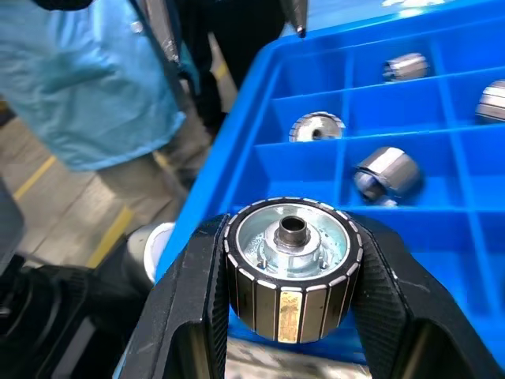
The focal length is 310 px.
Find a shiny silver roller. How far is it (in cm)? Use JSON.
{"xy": [293, 249], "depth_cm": 7.5}
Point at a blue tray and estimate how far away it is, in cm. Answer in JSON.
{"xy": [451, 227], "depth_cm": 12.7}
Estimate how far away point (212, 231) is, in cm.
8.3
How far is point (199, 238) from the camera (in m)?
0.080
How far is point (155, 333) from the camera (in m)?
0.057
